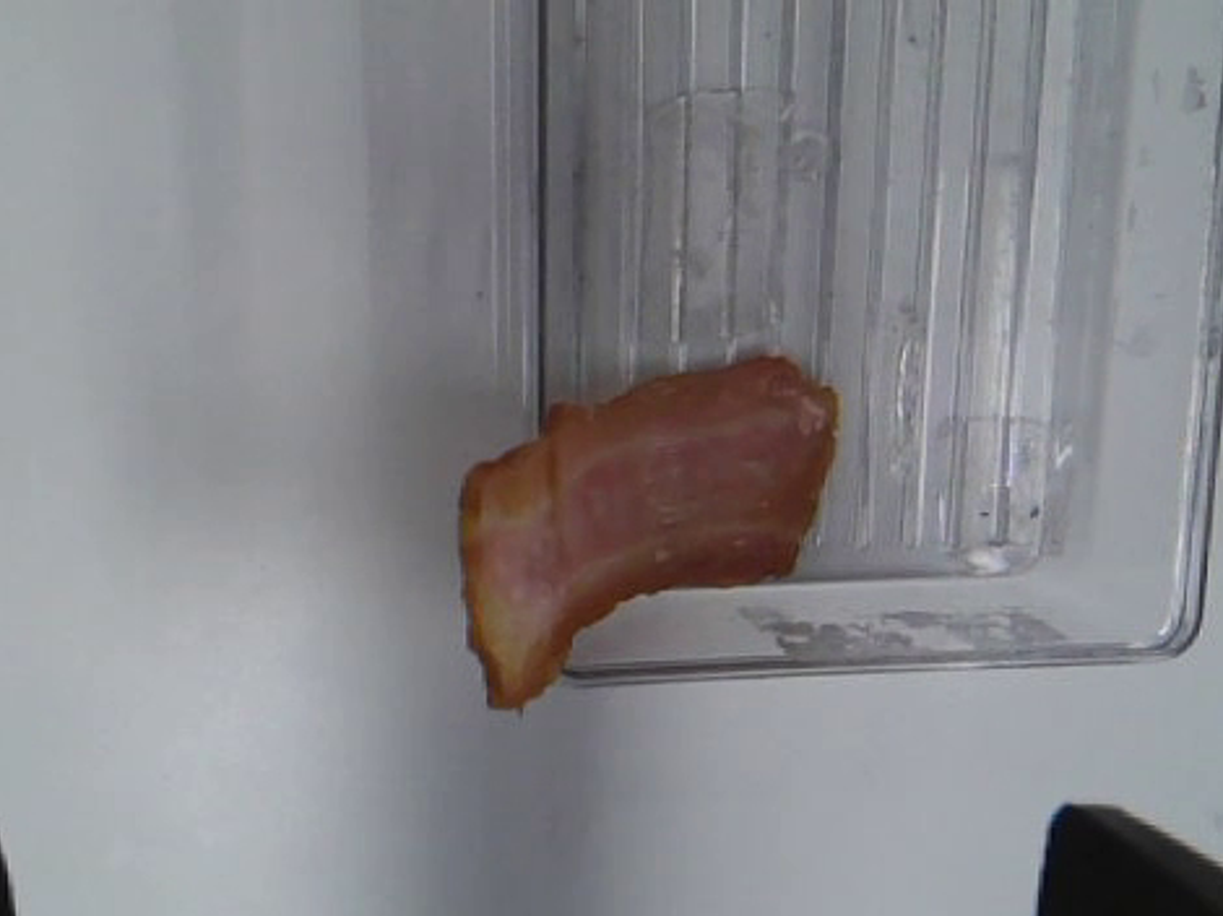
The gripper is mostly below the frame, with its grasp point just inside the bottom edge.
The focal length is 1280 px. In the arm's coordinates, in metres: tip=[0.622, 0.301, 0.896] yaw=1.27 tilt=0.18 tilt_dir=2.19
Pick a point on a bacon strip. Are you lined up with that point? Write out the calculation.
Bacon strip: at (646, 506)
Going straight down, the gripper lands at: (429, 549)
Gap right in the image ≈ 0.046 m
Gap up in the image ≈ 0.011 m
Image right, in the arm's axes = (cos(yaw), sin(yaw)) = (cos(1.27), sin(1.27)) = (0.296, 0.955)
Image up, in the arm's axes = (-sin(yaw), cos(yaw)) = (-0.955, 0.296)
Move = gap right · image right + gap up · image up = 0.046 · (0.296, 0.955) + 0.011 · (-0.955, 0.296) = (0.003, 0.047) m
Target = tip + move = (0.622, 0.301) + (0.003, 0.047) = (0.625, 0.348) m
Length of the move = √(0.003² + 0.047²) = 0.047 m
Lined up (within 0.02 m)? 0.047 ≥ 0.02, so no
